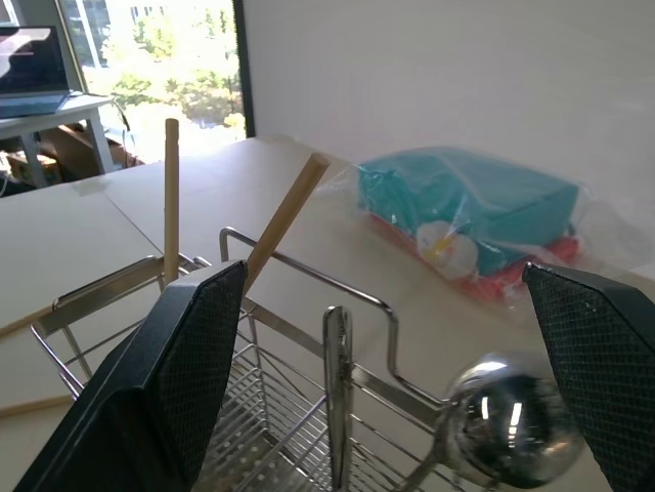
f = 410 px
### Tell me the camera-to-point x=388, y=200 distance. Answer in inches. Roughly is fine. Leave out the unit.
20

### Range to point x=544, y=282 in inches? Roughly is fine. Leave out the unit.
4

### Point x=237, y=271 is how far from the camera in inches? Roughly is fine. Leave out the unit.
4

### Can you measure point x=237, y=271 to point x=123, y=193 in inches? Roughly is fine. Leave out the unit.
26

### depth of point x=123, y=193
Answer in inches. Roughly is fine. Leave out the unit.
27

